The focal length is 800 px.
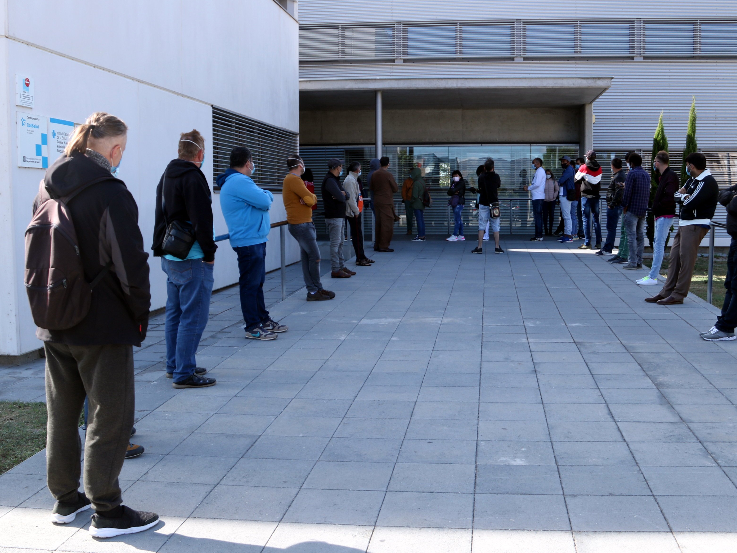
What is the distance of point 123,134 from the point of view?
3.71 metres

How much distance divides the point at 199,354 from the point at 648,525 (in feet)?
15.5

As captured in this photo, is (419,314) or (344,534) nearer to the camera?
(344,534)

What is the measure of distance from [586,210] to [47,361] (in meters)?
15.3

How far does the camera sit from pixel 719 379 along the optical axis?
6.34 meters

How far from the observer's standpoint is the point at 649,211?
62.0 feet

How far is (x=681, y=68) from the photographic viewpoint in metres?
21.9

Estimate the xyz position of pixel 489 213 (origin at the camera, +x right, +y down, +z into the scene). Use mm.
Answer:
(2450, -1280, 16160)

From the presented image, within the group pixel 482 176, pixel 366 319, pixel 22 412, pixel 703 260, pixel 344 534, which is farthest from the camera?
pixel 703 260

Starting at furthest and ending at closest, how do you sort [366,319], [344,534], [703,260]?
[703,260] > [366,319] > [344,534]

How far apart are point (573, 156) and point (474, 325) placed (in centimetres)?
1371

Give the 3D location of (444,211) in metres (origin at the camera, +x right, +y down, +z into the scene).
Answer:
(2.05, -1.76, 21.55)

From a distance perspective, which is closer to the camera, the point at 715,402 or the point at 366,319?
the point at 715,402

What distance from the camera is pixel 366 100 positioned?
19.4 meters

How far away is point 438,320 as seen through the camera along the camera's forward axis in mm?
9087

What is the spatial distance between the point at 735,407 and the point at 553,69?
17.7 meters

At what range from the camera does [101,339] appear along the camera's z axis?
3.48 m

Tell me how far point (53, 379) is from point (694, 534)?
2.96m

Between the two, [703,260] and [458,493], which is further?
[703,260]

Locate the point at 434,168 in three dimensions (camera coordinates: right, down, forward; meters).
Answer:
(1.79, -2.94, 21.72)

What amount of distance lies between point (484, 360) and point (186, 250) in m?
2.82

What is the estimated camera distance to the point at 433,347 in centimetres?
767

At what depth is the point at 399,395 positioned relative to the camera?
6.00 m
